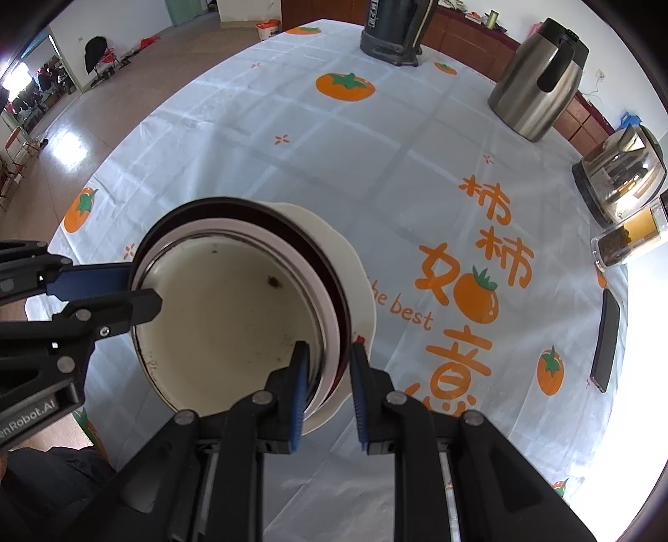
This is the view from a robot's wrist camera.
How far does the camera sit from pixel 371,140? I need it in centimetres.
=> 26.6 centimetres
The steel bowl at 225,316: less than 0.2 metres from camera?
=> yes
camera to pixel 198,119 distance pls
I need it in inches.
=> 10.9 inches
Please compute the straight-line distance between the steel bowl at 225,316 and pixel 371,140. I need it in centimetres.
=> 25.3 centimetres
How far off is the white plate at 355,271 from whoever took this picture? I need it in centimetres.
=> 17.7 centimetres
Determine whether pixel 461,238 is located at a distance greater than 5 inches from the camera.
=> yes
